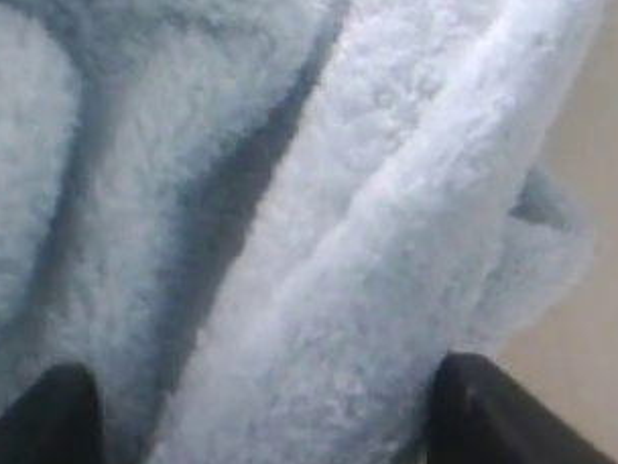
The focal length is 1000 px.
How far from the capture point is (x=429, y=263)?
0.359ft

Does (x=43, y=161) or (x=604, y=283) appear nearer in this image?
(x=43, y=161)

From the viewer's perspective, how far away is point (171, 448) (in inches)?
4.24

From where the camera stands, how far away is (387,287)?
107 millimetres

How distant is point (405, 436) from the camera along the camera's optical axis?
0.386 feet

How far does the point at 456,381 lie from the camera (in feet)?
0.361

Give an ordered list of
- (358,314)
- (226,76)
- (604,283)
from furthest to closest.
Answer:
(604,283)
(226,76)
(358,314)

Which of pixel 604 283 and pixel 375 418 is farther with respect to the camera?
pixel 604 283

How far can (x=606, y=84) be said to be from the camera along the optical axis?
159 millimetres

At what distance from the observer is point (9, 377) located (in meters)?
0.119

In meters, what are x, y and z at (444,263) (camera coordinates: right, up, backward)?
(0.015, -0.003, -0.111)

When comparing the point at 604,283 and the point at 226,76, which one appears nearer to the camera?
the point at 226,76

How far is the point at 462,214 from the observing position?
11.0 cm

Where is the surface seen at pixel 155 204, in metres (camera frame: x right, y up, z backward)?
(-0.019, 0.003, -0.124)

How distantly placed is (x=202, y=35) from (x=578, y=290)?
0.228ft

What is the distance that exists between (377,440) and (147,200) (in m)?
0.040

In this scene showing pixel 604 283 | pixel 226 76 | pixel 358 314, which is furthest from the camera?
pixel 604 283

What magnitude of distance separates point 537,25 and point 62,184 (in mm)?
60

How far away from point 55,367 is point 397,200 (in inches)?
1.67

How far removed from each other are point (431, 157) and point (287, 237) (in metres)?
0.018

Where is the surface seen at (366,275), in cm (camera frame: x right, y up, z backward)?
(0.6, -0.5, -10.6)

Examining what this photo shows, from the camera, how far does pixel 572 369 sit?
0.502ft
